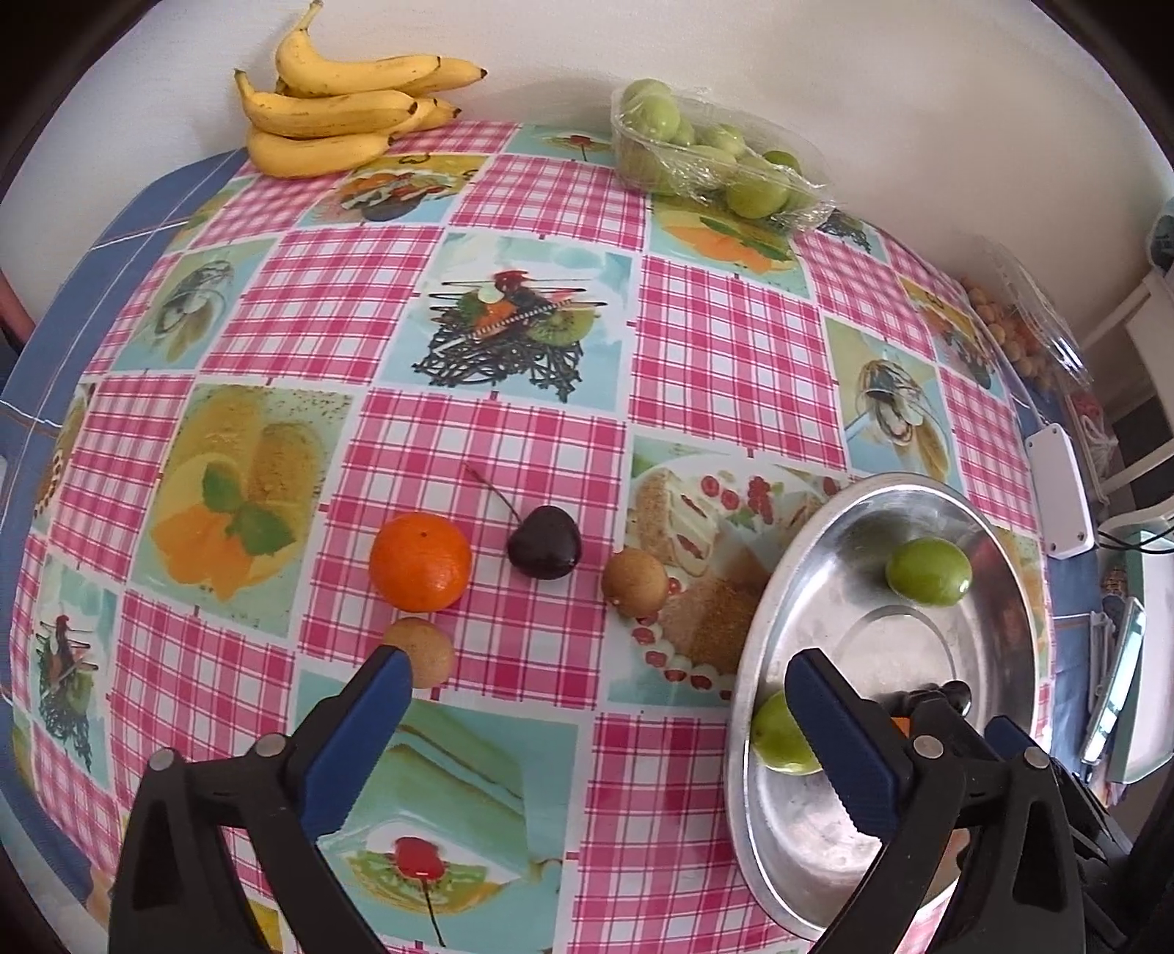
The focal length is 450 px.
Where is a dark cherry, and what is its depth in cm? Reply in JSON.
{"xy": [544, 548], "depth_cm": 16.1}
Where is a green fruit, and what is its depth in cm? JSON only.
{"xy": [927, 571], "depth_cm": 17.3}
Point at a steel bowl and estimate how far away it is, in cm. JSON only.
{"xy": [829, 597], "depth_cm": 19.1}
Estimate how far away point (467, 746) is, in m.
0.149
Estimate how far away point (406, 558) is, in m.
0.140
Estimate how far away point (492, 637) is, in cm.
16.5
